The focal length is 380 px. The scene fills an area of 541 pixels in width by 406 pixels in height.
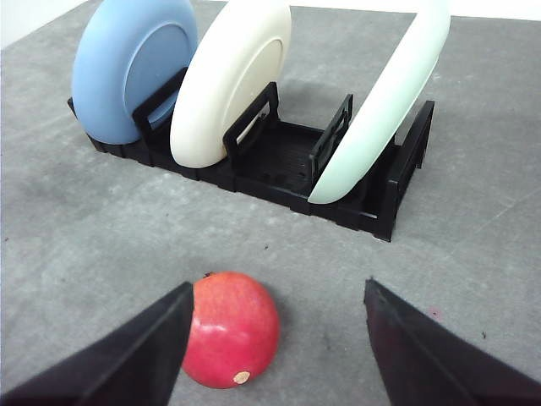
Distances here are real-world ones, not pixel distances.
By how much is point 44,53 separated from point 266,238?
2.163 feet

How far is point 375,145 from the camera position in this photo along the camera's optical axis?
26.4 centimetres

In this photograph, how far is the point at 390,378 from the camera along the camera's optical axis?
102mm

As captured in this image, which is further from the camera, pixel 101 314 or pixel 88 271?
pixel 88 271

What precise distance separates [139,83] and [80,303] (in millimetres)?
231

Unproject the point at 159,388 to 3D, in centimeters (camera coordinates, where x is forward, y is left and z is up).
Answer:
(9.6, 3.0, -4.7)

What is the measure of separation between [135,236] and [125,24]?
0.205 meters

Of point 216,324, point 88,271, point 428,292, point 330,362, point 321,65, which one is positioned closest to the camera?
point 216,324

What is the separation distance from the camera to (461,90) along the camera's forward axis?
0.491 m

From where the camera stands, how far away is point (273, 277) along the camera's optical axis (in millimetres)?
349

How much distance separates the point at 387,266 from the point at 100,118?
32.3cm

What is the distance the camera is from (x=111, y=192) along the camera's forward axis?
45.5 centimetres

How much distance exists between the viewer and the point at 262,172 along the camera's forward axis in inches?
17.09

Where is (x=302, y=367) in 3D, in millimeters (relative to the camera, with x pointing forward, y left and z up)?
(294, -19, -127)

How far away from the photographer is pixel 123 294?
35.8 centimetres

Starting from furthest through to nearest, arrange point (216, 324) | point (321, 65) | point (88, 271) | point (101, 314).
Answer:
1. point (321, 65)
2. point (88, 271)
3. point (101, 314)
4. point (216, 324)

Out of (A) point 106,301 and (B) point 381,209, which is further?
(A) point 106,301

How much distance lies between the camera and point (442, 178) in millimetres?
400

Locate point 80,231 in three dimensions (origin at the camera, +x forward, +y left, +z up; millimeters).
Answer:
(419, 215, -32)

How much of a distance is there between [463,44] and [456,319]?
0.435 m

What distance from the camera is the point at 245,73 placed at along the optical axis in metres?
0.339

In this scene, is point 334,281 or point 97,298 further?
point 97,298

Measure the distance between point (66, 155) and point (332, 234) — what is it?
0.380 meters
